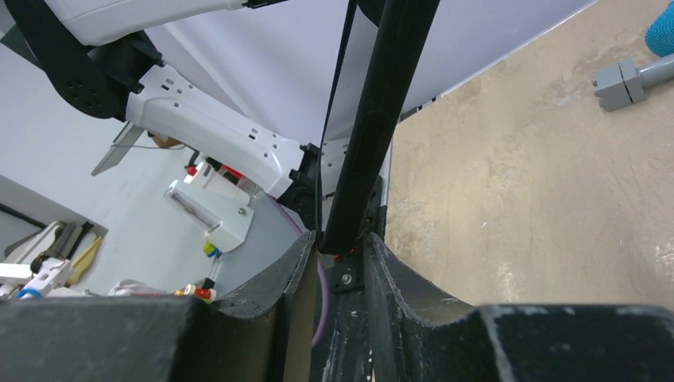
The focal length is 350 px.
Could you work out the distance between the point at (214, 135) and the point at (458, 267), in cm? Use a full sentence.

The distance from the point at (214, 135) to the point at (458, 267) is 30.8 cm.

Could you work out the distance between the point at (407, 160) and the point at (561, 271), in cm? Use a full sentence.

The distance from the point at (407, 160) to the point at (561, 271) is 29.8 cm.

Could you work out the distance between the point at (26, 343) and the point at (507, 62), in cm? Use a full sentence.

The distance from the point at (26, 343) to the point at (507, 62) is 58.9 cm.

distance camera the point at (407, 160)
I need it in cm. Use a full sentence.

The depth of the point at (407, 160) is 55.0 cm.

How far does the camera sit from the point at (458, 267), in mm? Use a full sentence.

From the viewpoint of this photo, the point at (458, 267) is 368 mm away.

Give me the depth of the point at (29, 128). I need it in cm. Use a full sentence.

The point at (29, 128) is at a depth of 211.6 cm.

